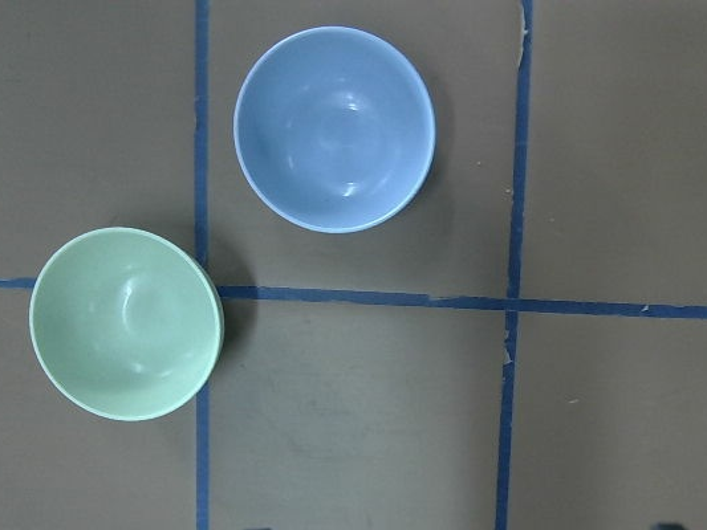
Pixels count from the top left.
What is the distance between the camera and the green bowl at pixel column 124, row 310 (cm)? 47.2 cm
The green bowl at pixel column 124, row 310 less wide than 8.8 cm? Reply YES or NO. NO
